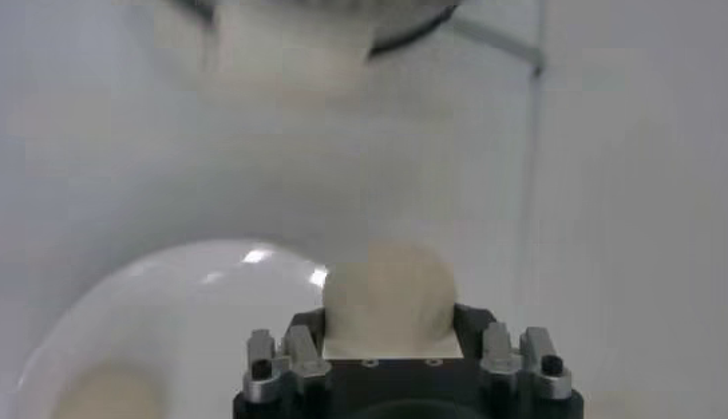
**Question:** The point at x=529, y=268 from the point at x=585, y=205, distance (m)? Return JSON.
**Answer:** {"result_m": 0.101}

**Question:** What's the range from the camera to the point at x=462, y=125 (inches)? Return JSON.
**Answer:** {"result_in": 19.8}

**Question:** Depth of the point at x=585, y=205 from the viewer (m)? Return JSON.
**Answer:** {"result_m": 0.458}

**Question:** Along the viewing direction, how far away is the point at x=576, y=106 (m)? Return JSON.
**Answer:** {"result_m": 0.498}

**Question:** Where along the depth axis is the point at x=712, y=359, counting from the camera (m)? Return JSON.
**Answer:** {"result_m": 0.324}

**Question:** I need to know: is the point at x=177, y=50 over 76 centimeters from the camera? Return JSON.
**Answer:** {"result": false}

